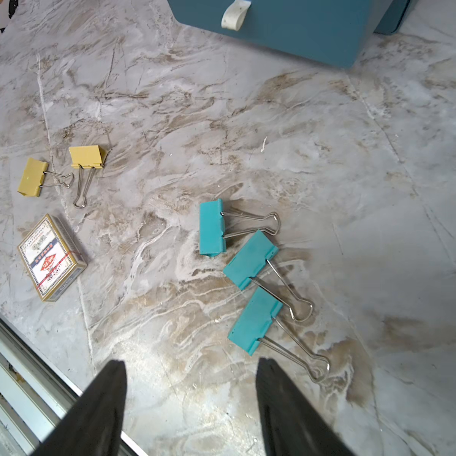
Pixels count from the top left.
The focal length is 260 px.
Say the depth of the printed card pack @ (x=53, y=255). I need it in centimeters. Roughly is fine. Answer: 31 centimeters
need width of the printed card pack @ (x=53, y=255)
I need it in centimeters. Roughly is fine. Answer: 7 centimeters
